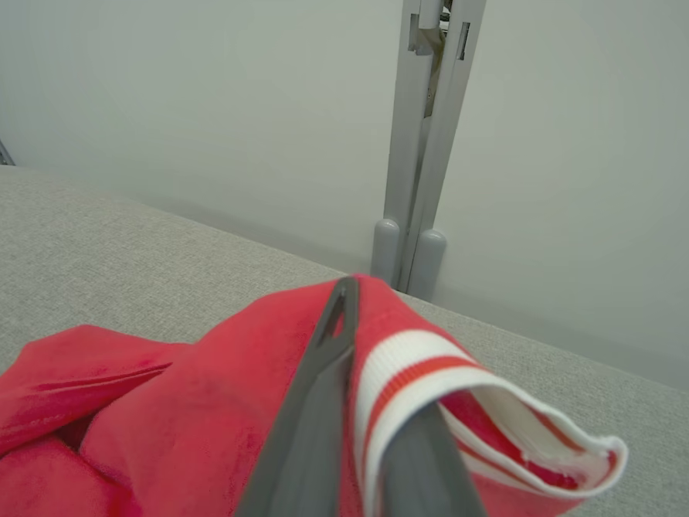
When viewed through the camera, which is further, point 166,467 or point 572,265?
point 572,265

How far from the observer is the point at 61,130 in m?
0.758

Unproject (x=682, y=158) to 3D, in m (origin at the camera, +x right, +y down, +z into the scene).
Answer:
(0.339, -0.100, 0.369)

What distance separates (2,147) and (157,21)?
69.4cm

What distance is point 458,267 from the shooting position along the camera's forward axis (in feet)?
1.876

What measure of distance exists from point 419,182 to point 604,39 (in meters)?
0.244

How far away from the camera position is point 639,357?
20.88 inches

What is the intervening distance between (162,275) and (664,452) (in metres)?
0.347

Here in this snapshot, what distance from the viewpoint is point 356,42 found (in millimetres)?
428

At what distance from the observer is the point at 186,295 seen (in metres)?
0.277

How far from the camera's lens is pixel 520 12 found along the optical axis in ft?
1.159

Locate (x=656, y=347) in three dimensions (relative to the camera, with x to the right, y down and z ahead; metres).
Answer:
(0.428, 0.122, 0.510)

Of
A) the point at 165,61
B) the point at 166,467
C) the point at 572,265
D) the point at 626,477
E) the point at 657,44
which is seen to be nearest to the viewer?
the point at 166,467

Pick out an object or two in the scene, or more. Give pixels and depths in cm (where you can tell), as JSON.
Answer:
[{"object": "striped cuff", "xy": [415, 367]}, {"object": "folded grey post", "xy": [423, 135], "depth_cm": 47.1}, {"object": "pale wall", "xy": [624, 173], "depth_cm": 40.0}]

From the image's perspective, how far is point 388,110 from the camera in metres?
0.463

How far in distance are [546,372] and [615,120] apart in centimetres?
28.4

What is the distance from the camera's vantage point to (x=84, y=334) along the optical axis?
194 millimetres

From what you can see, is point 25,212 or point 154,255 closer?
point 154,255
